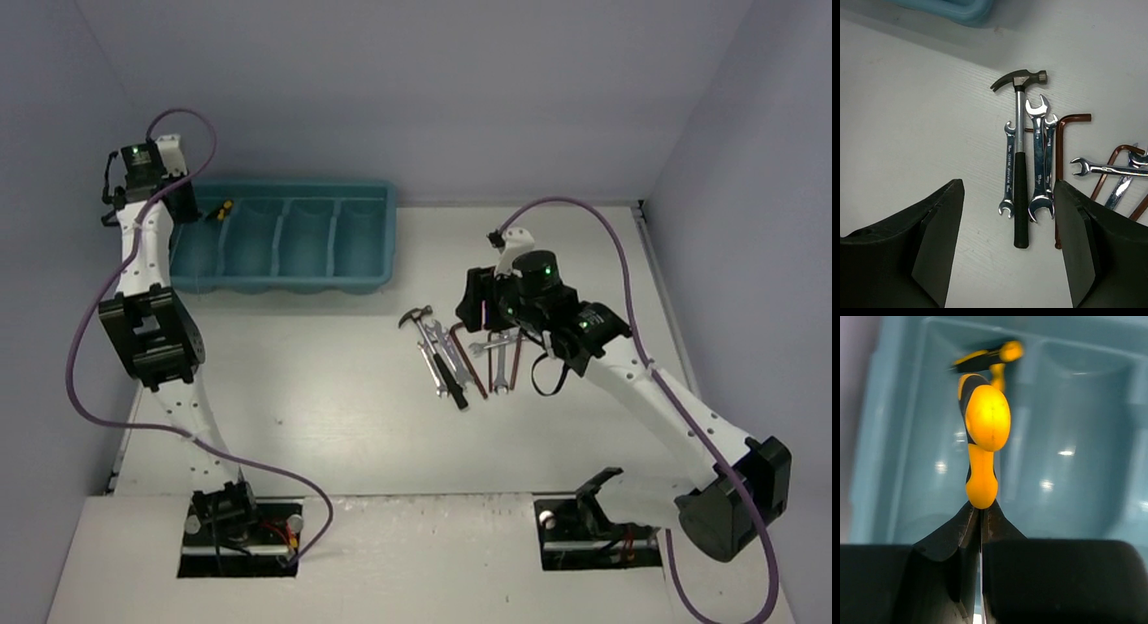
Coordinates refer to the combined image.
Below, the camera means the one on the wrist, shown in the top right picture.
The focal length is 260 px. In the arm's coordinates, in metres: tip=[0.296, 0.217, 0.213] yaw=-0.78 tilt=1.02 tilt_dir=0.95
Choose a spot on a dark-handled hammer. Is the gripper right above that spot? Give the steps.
Dark-handled hammer: at (1021, 189)
Going straight down, the gripper lands at: (1049, 185)
Gap right in the picture ~ -0.035 m
Gap up in the picture ~ -0.005 m
Picture right, in the arm's axes = (cos(yaw), sin(yaw)) = (cos(-0.78), sin(-0.78)) = (0.711, -0.703)
Picture up, in the arm's axes = (-sin(yaw), cos(yaw)) = (0.703, 0.711)
Move = gap right * picture right + gap up * picture up = -0.035 * (0.711, -0.703) + (-0.005) * (0.703, 0.711) = (-0.028, 0.021) m
Target = tip + move = (0.296, 0.217) + (-0.028, 0.021) = (0.268, 0.238) m
Length of the move = sqrt((-0.028)**2 + 0.021**2) = 0.035 m
Lined up (within 0.02 m)? 0.035 >= 0.02, so no
